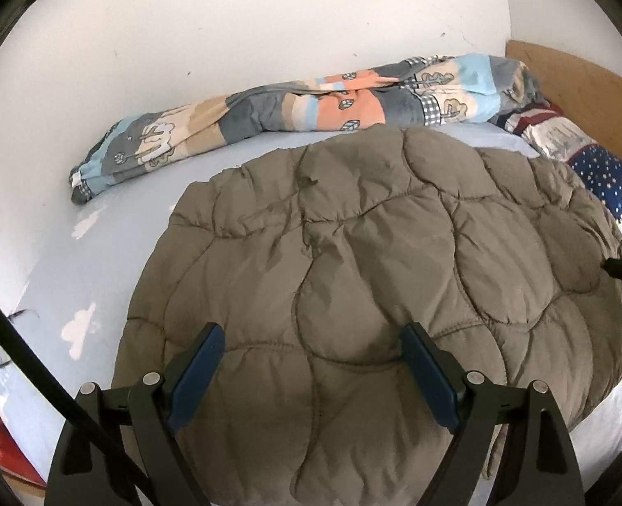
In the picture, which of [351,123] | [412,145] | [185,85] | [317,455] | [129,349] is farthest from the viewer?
[185,85]

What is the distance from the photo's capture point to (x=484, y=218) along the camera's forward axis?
5.51 inches

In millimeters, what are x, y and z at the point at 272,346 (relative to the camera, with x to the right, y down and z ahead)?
(-20, 47, 121)

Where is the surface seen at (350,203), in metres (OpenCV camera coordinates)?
(0.026, -0.033, 0.167)

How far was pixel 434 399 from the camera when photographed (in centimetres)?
7.0

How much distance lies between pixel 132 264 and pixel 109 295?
6.3cm

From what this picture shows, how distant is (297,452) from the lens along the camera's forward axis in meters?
0.089

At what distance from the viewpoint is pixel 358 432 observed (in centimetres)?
8.9

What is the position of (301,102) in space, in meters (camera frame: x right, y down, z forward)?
(-0.025, -0.389, 0.573)

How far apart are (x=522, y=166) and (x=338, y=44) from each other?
0.994 metres

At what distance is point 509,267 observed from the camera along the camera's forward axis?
0.384 feet

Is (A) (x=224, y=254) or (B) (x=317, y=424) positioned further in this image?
(A) (x=224, y=254)

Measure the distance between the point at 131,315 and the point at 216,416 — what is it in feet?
0.333

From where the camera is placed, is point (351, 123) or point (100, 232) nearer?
point (100, 232)

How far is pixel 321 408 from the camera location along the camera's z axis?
99 mm

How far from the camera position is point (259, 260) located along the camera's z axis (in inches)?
6.22

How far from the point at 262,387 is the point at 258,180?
160 mm

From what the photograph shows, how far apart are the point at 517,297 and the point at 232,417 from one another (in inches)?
6.55

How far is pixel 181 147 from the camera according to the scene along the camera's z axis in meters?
0.601

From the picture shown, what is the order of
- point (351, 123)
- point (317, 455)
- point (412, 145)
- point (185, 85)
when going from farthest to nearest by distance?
1. point (185, 85)
2. point (351, 123)
3. point (412, 145)
4. point (317, 455)

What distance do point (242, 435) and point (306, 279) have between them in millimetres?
92

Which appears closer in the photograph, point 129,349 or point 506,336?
point 506,336

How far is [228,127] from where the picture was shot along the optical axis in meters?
0.601
